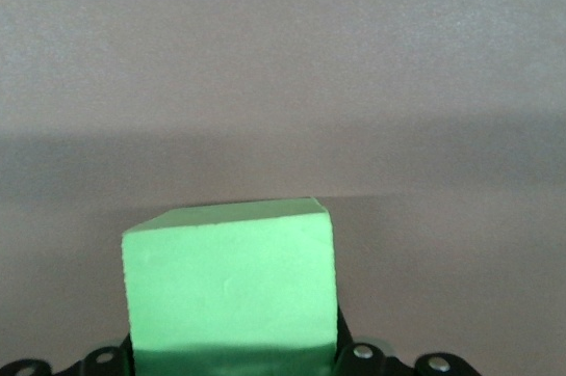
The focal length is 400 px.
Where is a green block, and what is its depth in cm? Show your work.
Position in the image: (231, 287)
Edges: (129, 317), (336, 302)
Size in the image = √((336 - 129)² + (317 - 302)²) = 208 px
Physical size ≈ 5.7 cm
Depth = focal length · physical size / size in the image = 400 · 5.7 / 208 = 11.0 cm
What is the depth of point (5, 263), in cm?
17.8
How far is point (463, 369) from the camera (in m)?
0.10
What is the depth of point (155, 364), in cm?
11.0
